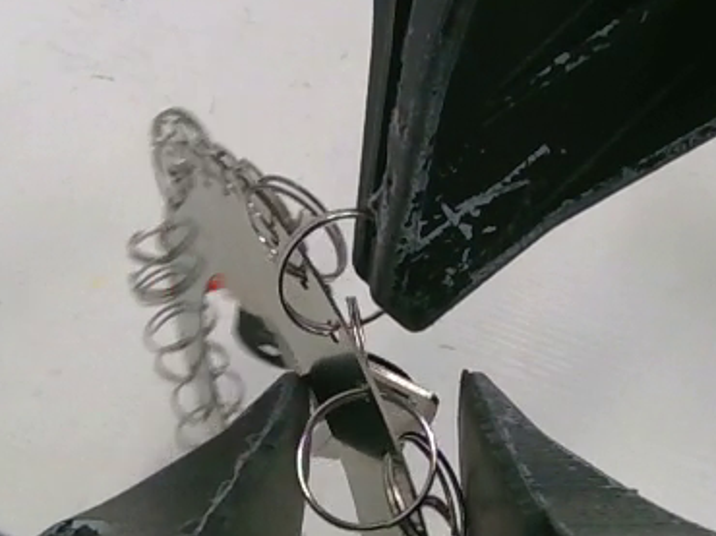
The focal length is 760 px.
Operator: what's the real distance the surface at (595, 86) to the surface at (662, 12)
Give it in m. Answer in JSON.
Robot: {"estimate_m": 0.013}
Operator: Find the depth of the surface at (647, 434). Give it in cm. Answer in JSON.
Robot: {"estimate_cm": 31.8}
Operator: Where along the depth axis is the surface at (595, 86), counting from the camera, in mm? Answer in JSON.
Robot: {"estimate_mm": 105}
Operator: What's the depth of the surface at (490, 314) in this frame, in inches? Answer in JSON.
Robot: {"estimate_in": 13.9}
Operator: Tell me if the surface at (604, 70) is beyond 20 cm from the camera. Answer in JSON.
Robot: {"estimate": false}
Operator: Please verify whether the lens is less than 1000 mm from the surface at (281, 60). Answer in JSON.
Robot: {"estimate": true}
